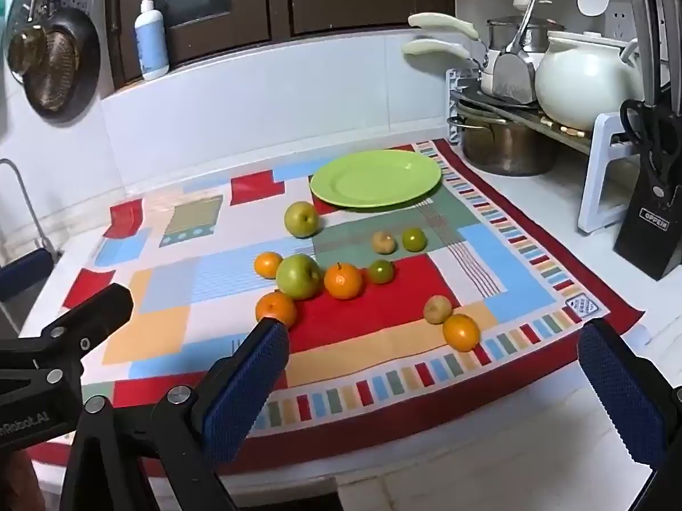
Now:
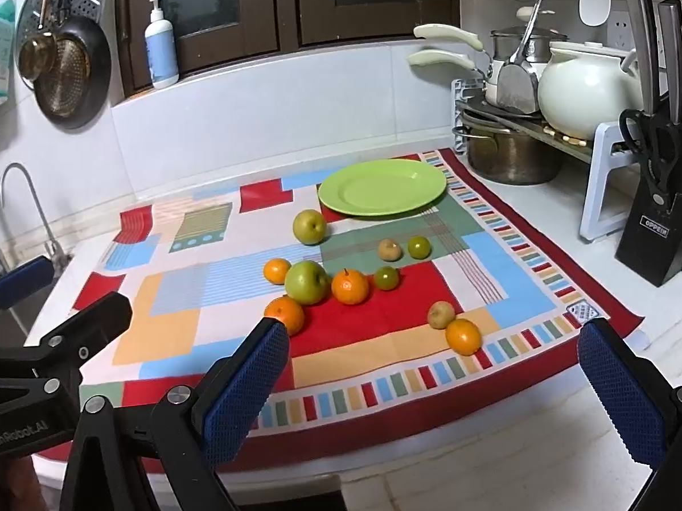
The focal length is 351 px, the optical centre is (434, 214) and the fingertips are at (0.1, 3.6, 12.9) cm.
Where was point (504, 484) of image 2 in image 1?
[503, 487]
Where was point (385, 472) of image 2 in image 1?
[382, 473]
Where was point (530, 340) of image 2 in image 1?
[529, 335]
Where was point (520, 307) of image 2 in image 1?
[518, 301]
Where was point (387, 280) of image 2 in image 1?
[382, 274]
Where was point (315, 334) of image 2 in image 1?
[308, 330]
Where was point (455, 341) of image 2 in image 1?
[453, 336]
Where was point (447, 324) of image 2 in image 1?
[444, 319]
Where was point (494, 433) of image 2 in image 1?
[493, 433]
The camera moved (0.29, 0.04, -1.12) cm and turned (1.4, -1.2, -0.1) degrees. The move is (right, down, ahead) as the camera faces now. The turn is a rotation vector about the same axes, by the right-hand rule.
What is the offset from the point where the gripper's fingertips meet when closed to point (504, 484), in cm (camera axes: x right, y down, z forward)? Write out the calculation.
Match in image 1: (503, 487)
Lens distortion: significant, but it mostly cancels in the depth
Without the rotation = (503, 487) rotated by (-1.4, 1.2, 0.1) degrees = (512, 502)
Parallax in y = 502 - 484 = 18 px
Pixels from centre = 502 - 214 = 288 px
Depth = (focal length × move down - pixels from centre × move ahead) / parallax = (351 × 0.04 - 288 × (-1.12)) / 18 = (14.04 - (-322.56)) / 18 = 336.6 / 18 = 18.7 cm
Right of the camera ≈ 4.9 cm
Down from the camera ≈ 18.8 cm
Offset = (right, down, depth) - fingertips = (4.9, 18.8, 18.7) - (0.1, 3.6, 12.9) = (4.8, 15.2, 5.8) cm
Between the fingers? no
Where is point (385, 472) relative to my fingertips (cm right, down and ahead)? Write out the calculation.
Match in image 1: (382, 473)
Lens distortion: too large to triangulate
Depth ≈ 20.6 cm
Right of the camera ≈ -3.6 cm
Down from the camera ≈ 19.0 cm
Offset = (right, down, depth) - fingertips = (-3.6, 19.0, 20.6) - (0.1, 3.6, 12.9) = (-3.7, 15.4, 7.7) cm
Between the fingers? no
